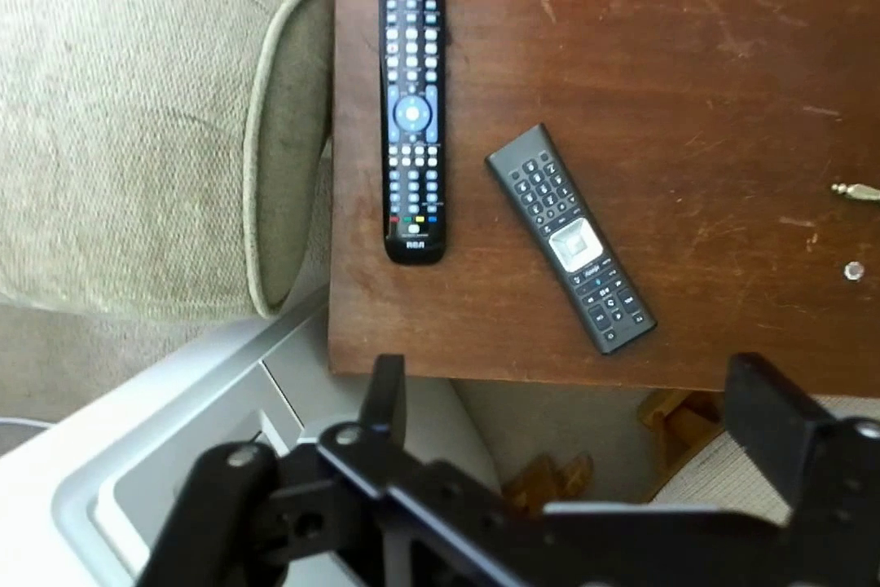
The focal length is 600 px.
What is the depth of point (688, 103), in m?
0.47
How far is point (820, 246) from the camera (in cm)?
49.0
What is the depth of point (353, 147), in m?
0.47
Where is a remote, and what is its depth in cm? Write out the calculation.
Location: (525, 164)
Edge pixels: (513, 141), (628, 341)
Span in the image = √((628 - 513)² + (341 - 141)²) = 231 px
Physical span ≈ 18.1 cm
Depth = focal length · physical span / span in the image = 600 · 18.1 / 231 = 47.0 cm
